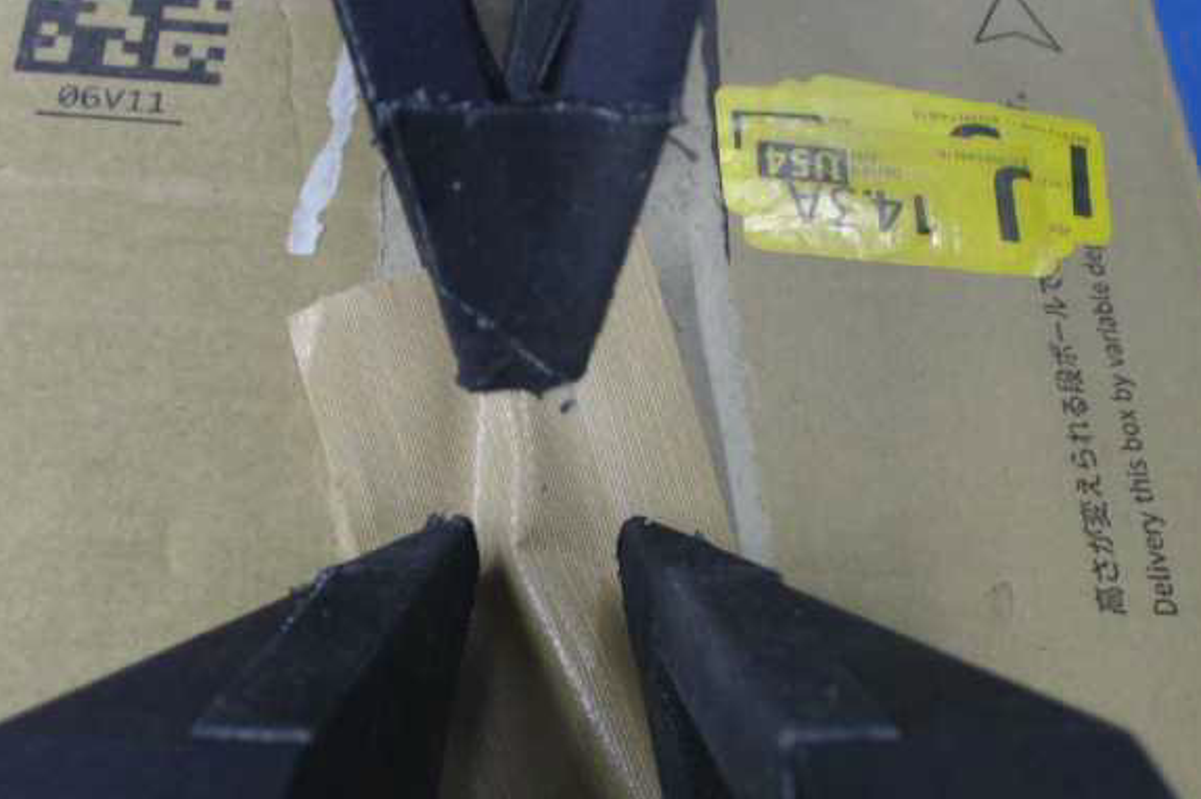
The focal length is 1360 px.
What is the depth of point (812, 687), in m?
0.10
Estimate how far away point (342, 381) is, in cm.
18.1
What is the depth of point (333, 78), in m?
0.20
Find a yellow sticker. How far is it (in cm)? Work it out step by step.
Location: (846, 170)
Edge pixels: (723, 157), (1106, 194)
Span in the image = sqrt((1106 - 723)**2 + (194 - 157)**2) = 385 px
Real span ~ 6.2 cm
Distance = focal length * real span / span in the image = 1360 * 6.2 / 385 = 21.9 cm
